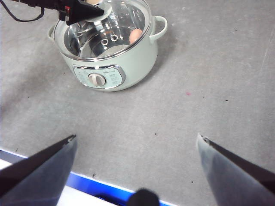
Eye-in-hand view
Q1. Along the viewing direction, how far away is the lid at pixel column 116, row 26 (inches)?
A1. Its depth is about 21.0 in.

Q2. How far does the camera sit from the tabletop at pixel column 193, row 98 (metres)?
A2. Somewhere near 0.472 m.

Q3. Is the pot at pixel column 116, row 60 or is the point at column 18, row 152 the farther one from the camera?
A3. I'd go with the point at column 18, row 152.

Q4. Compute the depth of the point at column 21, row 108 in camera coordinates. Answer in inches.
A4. Its depth is about 21.4 in.

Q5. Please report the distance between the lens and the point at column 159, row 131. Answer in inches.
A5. Depth: 17.5 in.

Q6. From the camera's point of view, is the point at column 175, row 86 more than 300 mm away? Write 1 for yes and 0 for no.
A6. 1

